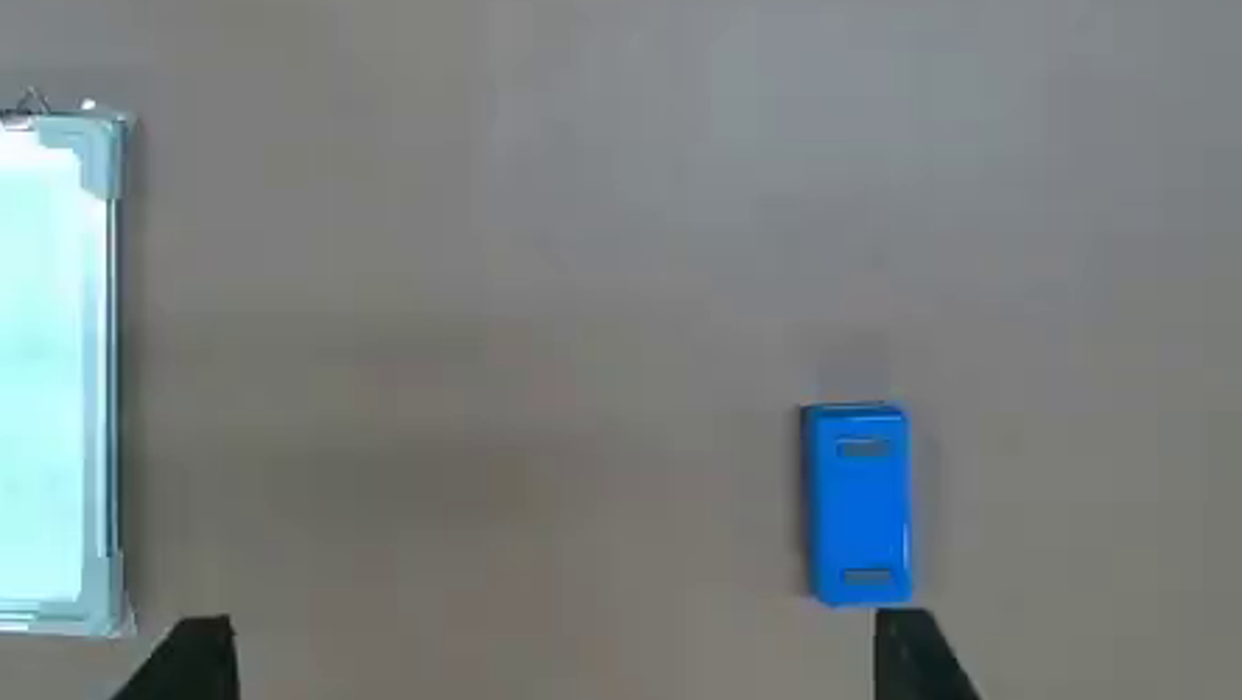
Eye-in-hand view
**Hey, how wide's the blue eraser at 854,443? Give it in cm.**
That'd be about 5.6 cm.

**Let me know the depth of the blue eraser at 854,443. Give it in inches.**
Its depth is about 23.5 in.

